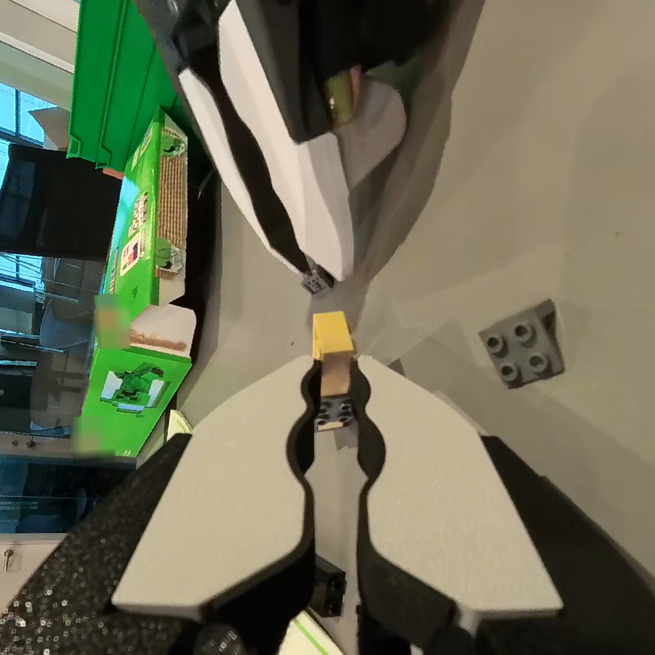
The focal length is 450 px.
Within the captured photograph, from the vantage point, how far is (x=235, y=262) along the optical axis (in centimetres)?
35.9

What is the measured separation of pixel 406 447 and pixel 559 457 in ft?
0.129

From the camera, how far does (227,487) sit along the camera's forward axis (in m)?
0.079

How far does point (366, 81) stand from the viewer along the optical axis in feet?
0.572

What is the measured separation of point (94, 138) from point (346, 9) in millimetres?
410

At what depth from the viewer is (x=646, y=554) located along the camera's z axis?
0.262 ft

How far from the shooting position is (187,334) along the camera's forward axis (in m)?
0.391

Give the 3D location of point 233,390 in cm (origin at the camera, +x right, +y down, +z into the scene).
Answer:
(-6.4, 4.6, 30.3)

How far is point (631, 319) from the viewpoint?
0.096 metres

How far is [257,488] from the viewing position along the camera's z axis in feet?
0.258

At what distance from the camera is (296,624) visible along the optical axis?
0.162m

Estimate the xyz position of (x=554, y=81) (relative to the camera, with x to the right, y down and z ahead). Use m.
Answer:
(0.061, -0.064, 0.131)

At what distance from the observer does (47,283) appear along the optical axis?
12.846 ft

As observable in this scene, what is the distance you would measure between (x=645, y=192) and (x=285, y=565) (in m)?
0.105

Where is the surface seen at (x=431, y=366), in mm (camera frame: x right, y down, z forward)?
(33, 14, 143)
